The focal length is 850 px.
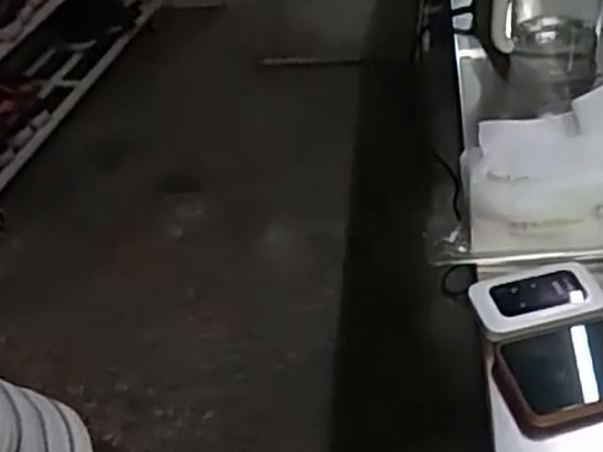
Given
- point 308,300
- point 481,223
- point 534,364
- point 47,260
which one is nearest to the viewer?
point 534,364

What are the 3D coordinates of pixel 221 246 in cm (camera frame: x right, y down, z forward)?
(-18.0, 4.8, 197.2)

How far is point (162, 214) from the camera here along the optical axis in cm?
209.0

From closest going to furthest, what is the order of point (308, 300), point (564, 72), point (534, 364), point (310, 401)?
1. point (534, 364)
2. point (564, 72)
3. point (310, 401)
4. point (308, 300)

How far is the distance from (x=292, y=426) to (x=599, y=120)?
0.959 m

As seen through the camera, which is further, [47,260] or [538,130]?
[47,260]

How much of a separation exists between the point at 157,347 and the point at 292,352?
10.94 inches

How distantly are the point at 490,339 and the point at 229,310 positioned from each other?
1231 mm

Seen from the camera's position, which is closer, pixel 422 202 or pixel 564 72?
pixel 564 72

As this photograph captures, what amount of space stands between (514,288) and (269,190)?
1466 mm

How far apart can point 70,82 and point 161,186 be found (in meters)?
0.422

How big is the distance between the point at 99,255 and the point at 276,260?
42.9cm

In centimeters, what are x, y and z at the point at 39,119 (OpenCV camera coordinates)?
(-62.1, -25.4, 213.8)

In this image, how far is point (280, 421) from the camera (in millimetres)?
1493

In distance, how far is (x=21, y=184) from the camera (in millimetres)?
2154

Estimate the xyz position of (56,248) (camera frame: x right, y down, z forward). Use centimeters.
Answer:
(-55.4, 5.2, 202.3)

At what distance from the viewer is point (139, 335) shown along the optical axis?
1.786 meters

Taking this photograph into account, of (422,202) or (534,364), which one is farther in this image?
(422,202)

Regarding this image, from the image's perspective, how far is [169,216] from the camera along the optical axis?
2.074 m

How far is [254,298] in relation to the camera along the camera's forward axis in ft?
5.956

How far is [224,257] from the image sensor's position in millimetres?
1931

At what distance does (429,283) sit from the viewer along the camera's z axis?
1.772m

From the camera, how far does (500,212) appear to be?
676 mm
